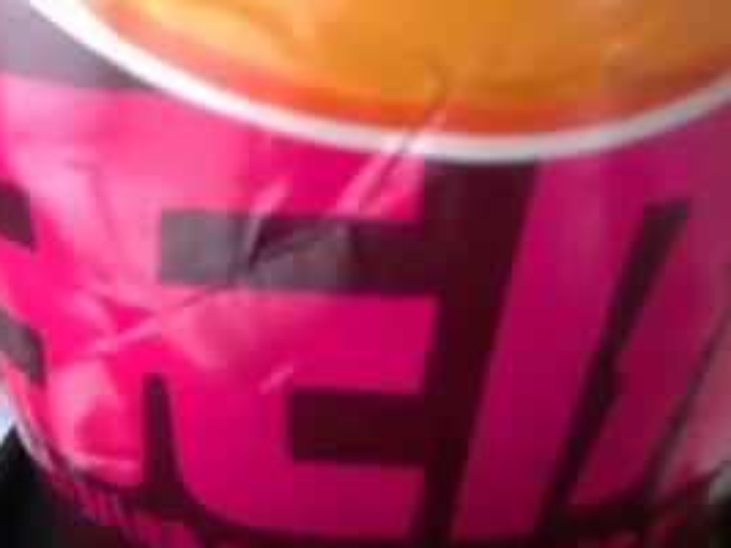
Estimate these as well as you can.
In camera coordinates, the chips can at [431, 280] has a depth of 49 millimetres.
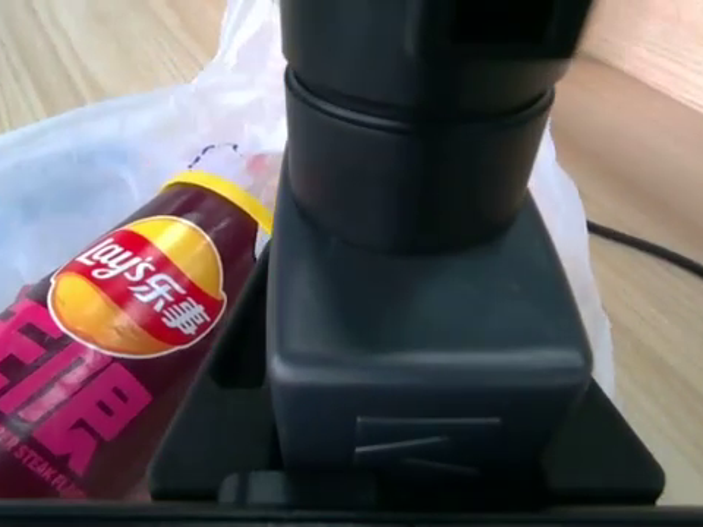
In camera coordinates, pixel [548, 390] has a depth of 57 millimetres.
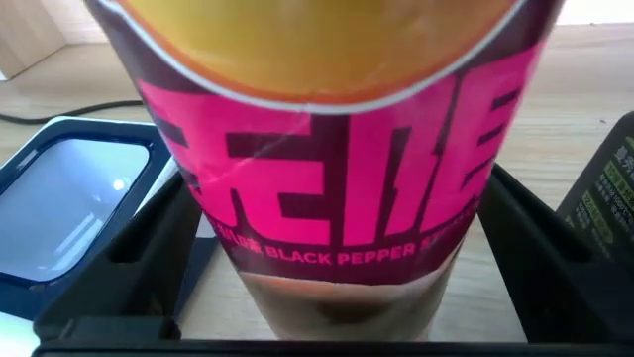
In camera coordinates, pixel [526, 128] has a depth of 234 millimetres.
